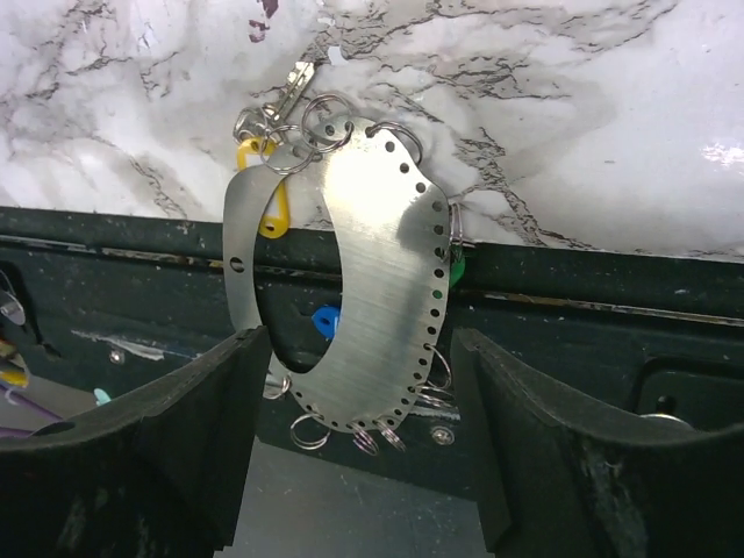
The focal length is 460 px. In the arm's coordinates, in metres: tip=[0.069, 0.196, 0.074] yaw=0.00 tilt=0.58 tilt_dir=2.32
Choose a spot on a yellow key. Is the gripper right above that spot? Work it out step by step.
Yellow key: pixel (274, 223)
Where the gripper would land: (417, 272)
Gap right in the picture ≈ -0.073 m
Gap up in the picture ≈ 0.012 m
Picture right, in the arm's axes = (cos(yaw), sin(yaw)) = (cos(0.00), sin(0.00)) = (1.000, 0.000)
Picture up, in the arm's axes = (-sin(yaw), cos(yaw)) = (0.000, 1.000)
Move = gap right × picture right + gap up × picture up = -0.073 × (1.000, 0.000) + 0.012 × (0.000, 1.000) = (-0.073, 0.012) m
Target = tip + move = (0.069, 0.196) + (-0.073, 0.012) = (-0.004, 0.208) m
Distance to move = √((-0.073)² + 0.012²) = 0.074 m
Lined up (within 0.02 m)? 0.074 ≥ 0.02, so no
